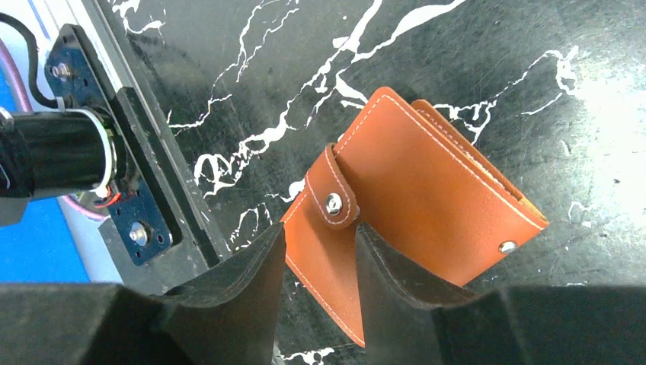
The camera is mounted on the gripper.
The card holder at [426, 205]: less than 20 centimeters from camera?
yes
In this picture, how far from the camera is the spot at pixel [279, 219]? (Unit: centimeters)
19.5 centimeters
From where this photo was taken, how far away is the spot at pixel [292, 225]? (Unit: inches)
6.8 inches
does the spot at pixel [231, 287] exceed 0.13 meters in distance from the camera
no
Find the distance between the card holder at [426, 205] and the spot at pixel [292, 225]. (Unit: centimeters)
7.1 centimeters
